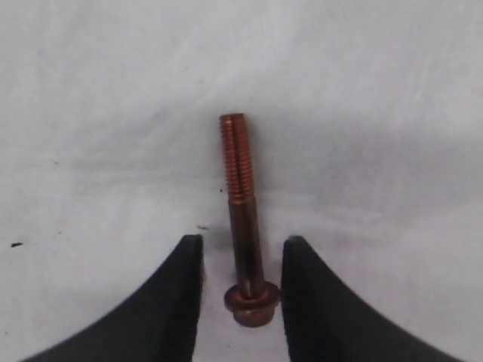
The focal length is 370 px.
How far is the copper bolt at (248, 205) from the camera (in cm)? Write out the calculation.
True span ≈ 7.4 cm
Edges: (247, 125), (252, 327)
Apparent span = √((252 - 247)² + (327 - 125)²) = 202 px
Distance = focal length · true span / apparent span = 370 · 7.4 / 202 = 13.6 cm
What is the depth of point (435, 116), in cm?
14.6
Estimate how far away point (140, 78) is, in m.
0.128
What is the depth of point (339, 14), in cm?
13.2
